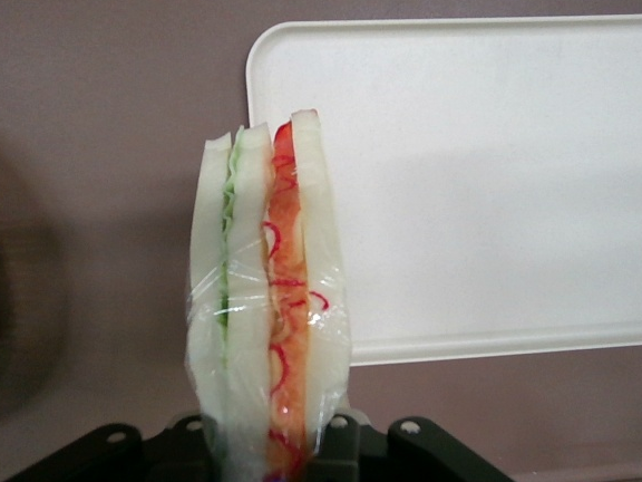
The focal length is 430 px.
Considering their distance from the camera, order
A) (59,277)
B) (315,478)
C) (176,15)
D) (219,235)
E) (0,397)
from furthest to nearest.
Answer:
(0,397) > (59,277) > (176,15) > (219,235) > (315,478)

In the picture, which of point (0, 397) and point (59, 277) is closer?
point (59, 277)

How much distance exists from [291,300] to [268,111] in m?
0.219

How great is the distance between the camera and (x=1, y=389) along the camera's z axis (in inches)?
14.49

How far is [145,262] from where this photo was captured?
34.8cm

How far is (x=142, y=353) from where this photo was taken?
0.368m

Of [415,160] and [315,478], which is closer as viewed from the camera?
[315,478]

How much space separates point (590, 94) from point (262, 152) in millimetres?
288

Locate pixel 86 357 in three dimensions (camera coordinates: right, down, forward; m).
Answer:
(-0.199, 0.099, 0.366)

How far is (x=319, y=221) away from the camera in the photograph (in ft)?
0.507

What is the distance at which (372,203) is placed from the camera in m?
0.343

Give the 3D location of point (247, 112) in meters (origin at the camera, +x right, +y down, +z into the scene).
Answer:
(-0.054, -0.096, 0.323)

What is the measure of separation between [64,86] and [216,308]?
0.265 metres

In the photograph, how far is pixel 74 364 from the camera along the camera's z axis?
36.6cm

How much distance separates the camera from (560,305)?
0.374 meters

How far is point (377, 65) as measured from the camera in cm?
31.7

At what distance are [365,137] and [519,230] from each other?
0.151 m

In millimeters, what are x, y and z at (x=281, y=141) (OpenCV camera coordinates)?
(-16, -42, 181)

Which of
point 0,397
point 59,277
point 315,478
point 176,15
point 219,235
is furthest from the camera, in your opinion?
point 0,397

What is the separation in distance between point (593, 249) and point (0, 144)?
0.476 metres

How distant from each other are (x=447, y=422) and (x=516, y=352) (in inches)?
3.67

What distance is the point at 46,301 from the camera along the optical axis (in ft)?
1.151

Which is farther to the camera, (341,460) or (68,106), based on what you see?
(68,106)
